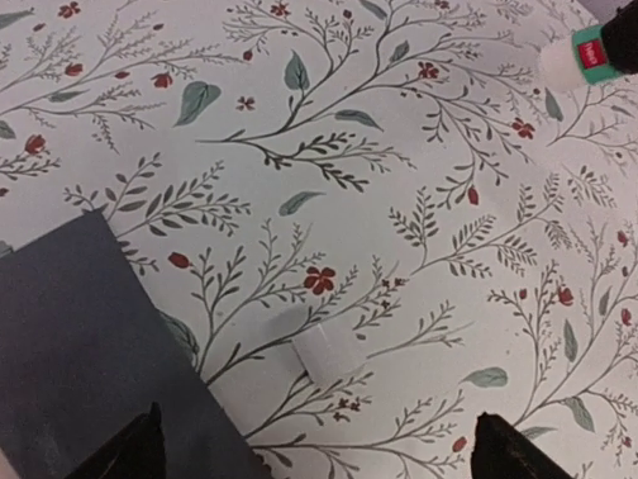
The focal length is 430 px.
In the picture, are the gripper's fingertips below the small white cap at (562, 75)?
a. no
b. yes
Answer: b.
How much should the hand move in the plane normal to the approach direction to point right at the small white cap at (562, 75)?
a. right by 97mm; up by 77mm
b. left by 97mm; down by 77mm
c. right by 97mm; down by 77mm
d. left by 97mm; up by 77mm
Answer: a.
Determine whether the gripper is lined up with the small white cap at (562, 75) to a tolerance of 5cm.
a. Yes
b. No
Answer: b.
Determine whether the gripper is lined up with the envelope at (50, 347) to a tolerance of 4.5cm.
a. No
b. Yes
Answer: a.
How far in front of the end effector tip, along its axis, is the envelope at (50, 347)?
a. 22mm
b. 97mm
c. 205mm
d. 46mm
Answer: d.
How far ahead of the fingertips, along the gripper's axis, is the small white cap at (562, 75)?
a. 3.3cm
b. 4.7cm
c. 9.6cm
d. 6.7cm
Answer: c.
